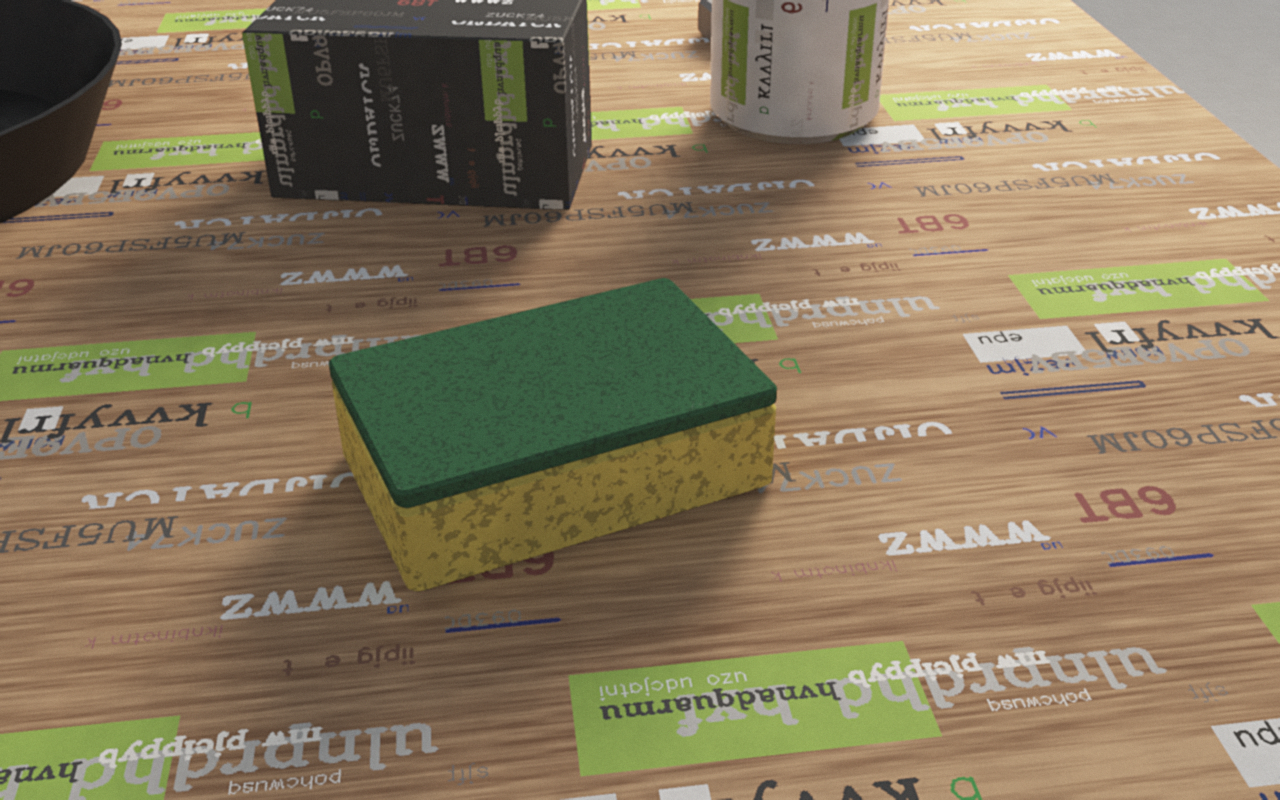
Which is farther from the spot the photo was taken from, pixel [403, 561] or the box @ [423, 100]?
the box @ [423, 100]
What's nearer the camera in this picture, pixel [46, 156] or the sponge @ [549, 428]?
the sponge @ [549, 428]
please estimate depth for pixel [45, 80]
around 25.6 in
Say the depth of pixel [1087, 35].
around 28.5 in
